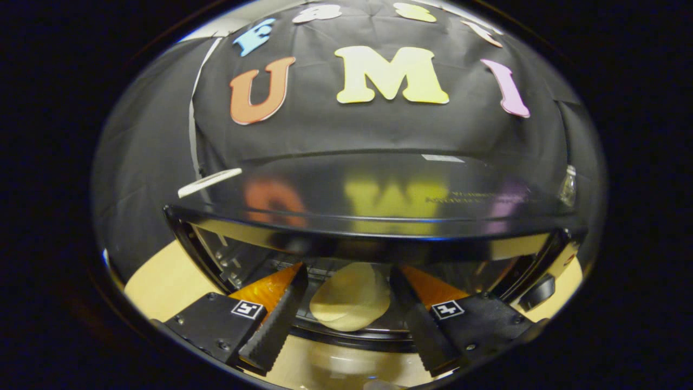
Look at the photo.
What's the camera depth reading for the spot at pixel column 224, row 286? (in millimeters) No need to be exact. 141
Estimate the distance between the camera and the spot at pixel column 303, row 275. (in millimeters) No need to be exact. 134
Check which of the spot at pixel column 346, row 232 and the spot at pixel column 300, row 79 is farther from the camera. spot at pixel column 300, row 79
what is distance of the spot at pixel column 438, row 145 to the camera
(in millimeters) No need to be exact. 452
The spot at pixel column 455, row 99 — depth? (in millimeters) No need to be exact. 388
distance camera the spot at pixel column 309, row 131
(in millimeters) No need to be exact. 514
